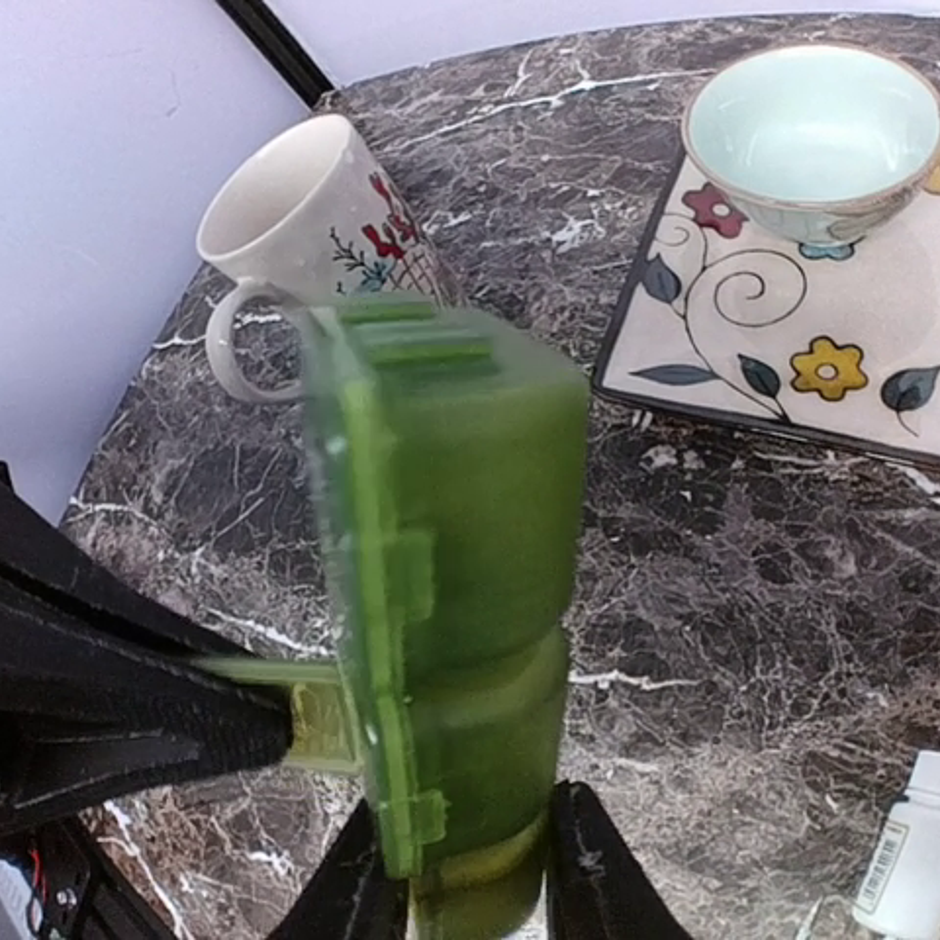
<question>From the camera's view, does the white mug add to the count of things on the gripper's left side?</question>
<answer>yes</answer>
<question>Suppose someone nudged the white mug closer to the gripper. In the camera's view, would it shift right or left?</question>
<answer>right</answer>
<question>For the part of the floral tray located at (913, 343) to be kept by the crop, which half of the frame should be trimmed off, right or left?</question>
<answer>left</answer>
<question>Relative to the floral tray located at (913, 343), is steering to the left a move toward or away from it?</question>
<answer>away from</answer>
